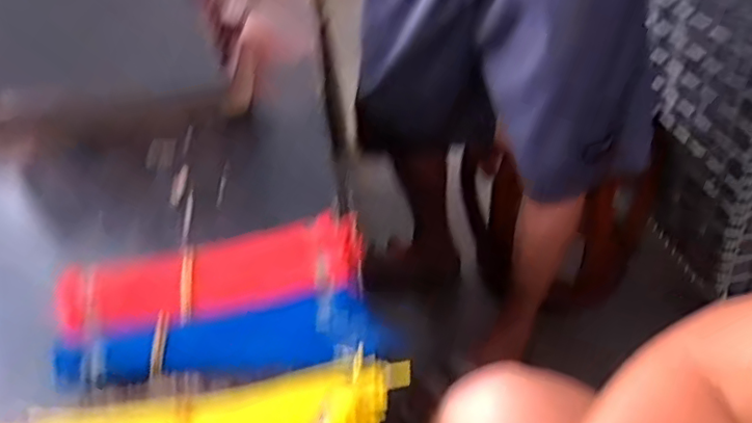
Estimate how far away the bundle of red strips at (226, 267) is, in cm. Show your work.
Edge pixels: (54, 304), (362, 246)
Actual size ≈ 27.5 cm
Size in the image = √((362 − 54)² + (304 − 246)²) = 313 px
Focal length ≈ 630 px
Distance = focal length × actual size / size in the image = 630 × 27.5 / 313 = 55.4 cm
